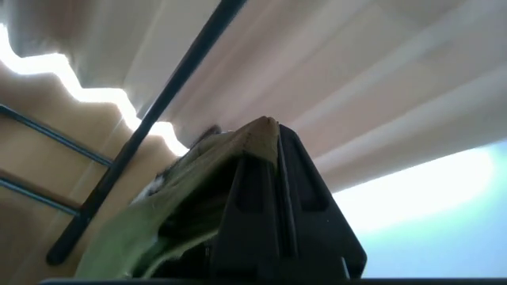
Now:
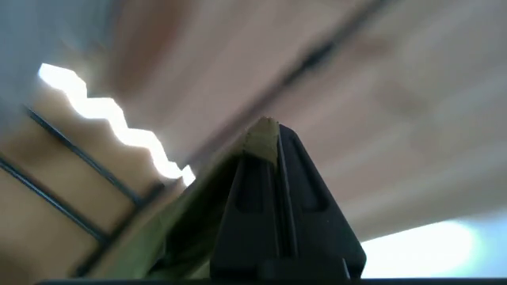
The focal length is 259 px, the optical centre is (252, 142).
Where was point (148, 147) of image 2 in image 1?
[114, 103]
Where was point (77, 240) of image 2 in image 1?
[49, 220]
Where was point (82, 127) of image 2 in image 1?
[24, 90]
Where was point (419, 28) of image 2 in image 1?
out of view
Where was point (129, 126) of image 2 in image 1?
[85, 82]
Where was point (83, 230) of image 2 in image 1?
[55, 209]
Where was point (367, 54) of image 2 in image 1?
out of view
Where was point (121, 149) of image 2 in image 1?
[81, 111]
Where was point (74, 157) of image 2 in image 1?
[23, 129]
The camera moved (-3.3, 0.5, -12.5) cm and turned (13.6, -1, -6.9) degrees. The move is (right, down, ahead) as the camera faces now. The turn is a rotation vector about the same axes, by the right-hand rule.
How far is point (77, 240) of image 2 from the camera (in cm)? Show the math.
In image 1: (49, 220)
Lens distortion: small
Corrected for the turn = (49, 220) rotated by (-13.6, 1, 6.9) degrees = (25, 264)
Disparity in x = 25 - 77 = -52 px
Pixels from centre = 25 - 252 = -227 px
Depth = (focal length * move right - pixels from centre * move ahead) / disparity = (259 * (-3.3) - (-227) * (-12.5)) / (-52) = (-854.7 - 2837.5) / (-52) = -3692.2 / (-52) = 71.0 cm
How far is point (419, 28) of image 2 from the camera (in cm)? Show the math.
In image 1: out of view, so can't triangulate
Depth by eye ≈ 63.3 cm
